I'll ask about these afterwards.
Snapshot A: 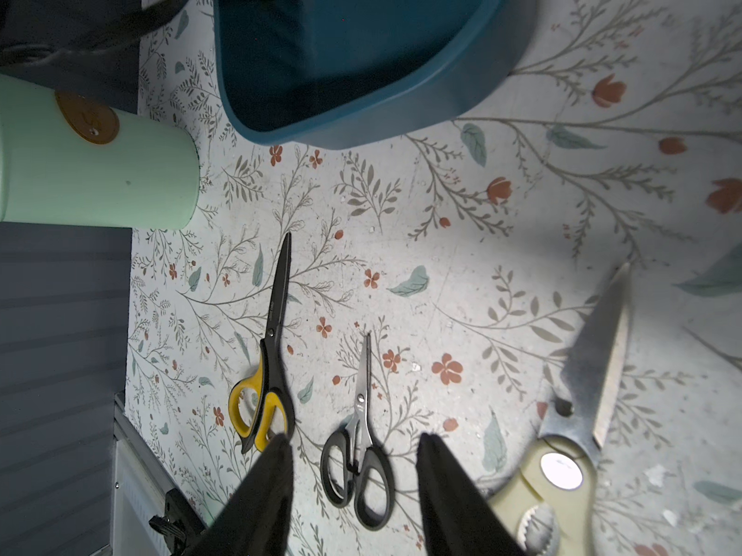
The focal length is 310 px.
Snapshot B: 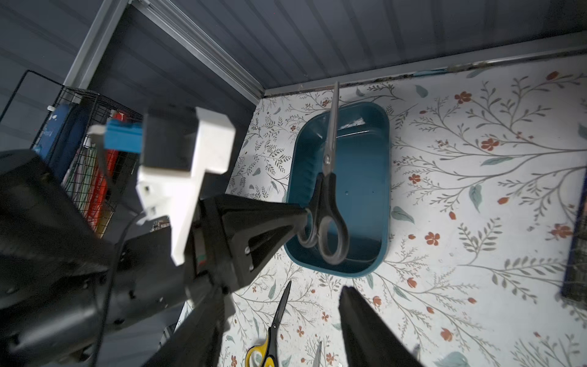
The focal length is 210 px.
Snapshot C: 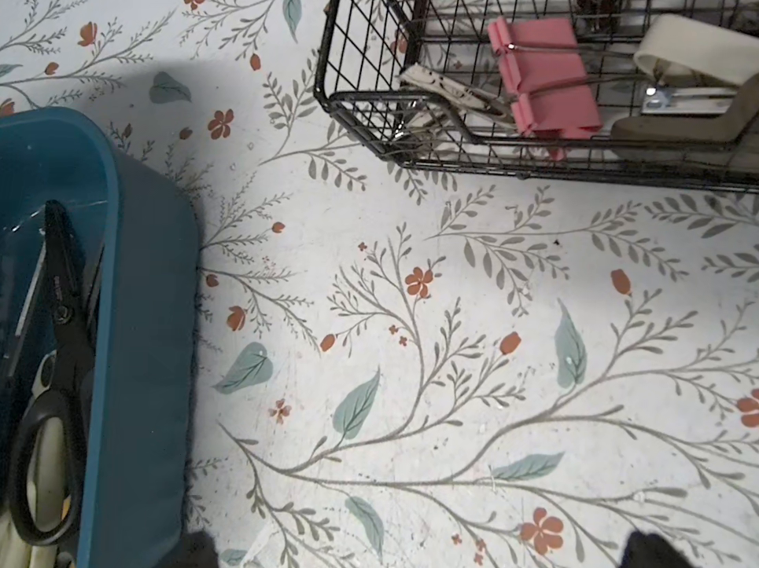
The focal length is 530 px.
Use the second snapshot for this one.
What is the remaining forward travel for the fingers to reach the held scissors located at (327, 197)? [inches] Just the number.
3
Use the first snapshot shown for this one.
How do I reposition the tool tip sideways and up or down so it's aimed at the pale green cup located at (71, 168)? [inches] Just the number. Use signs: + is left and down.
9, -2
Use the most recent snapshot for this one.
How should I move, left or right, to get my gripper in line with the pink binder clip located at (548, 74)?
right
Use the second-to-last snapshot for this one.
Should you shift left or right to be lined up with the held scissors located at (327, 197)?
right
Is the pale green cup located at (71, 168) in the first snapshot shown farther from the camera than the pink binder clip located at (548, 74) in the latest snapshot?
yes
